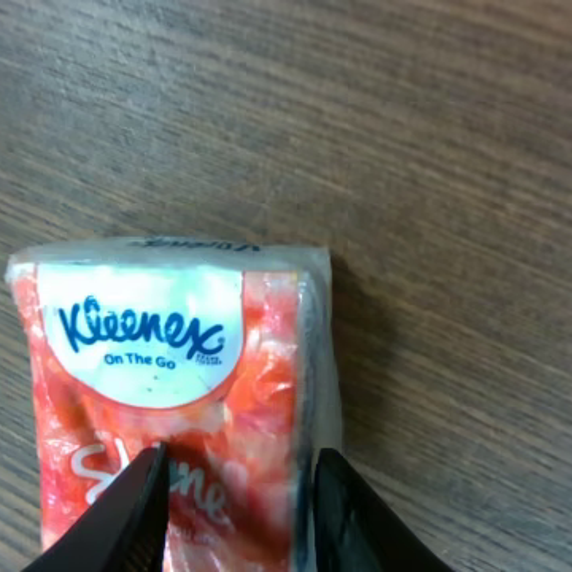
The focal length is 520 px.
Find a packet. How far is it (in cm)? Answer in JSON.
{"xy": [177, 324], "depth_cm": 8.3}
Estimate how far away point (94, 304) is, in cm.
8.6
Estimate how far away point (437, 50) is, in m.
0.09
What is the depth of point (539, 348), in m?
0.09
